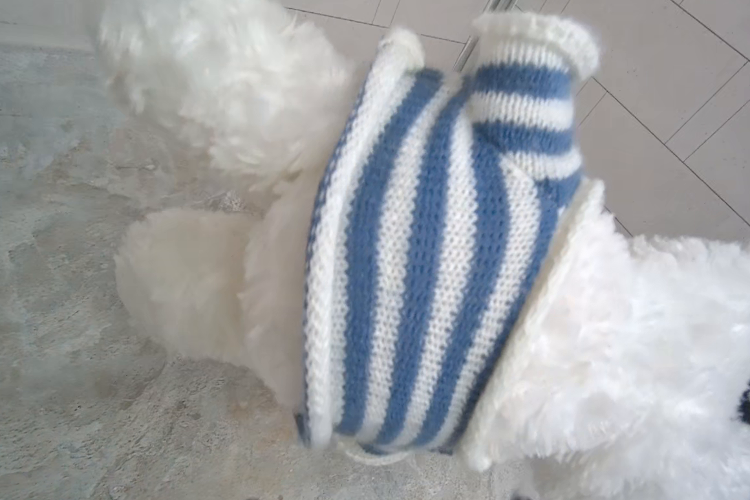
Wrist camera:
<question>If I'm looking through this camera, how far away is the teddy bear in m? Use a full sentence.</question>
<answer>The depth at the teddy bear is 0.124m.</answer>
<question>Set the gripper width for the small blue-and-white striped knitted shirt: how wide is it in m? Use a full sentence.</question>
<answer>From the image, the width of the small blue-and-white striped knitted shirt is estimated at 0.065m.</answer>
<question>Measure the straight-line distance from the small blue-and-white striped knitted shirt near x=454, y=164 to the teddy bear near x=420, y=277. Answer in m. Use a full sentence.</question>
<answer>The small blue-and-white striped knitted shirt near x=454, y=164 and the teddy bear near x=420, y=277 are 0.031m apart.</answer>
